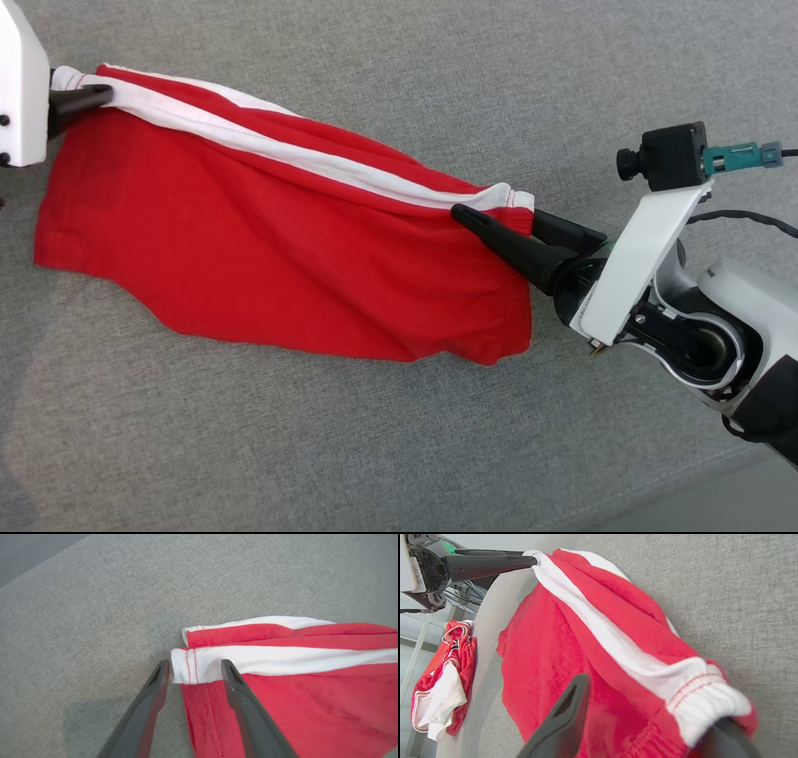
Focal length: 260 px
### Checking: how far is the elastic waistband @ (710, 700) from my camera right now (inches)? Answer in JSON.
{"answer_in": 3.3}

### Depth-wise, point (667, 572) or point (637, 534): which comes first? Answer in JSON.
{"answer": "point (667, 572)"}

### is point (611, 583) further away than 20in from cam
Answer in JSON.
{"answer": false}

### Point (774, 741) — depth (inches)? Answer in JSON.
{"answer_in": 3.8}

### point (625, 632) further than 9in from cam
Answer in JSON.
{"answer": false}

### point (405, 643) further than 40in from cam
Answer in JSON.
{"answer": true}

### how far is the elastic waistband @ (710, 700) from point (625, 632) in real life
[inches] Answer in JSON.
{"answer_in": 2.8}

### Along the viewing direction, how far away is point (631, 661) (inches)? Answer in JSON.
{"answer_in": 4.9}

